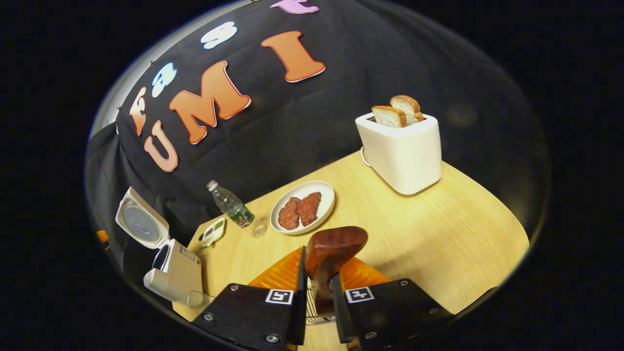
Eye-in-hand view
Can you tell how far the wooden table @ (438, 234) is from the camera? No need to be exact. approx. 7 inches
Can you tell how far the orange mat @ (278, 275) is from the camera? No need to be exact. approx. 3 inches
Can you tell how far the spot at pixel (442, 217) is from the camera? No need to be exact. approx. 8 inches
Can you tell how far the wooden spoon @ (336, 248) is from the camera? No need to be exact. approx. 3 inches
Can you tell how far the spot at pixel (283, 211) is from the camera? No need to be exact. approx. 18 inches
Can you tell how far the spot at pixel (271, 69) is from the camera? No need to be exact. approx. 18 inches
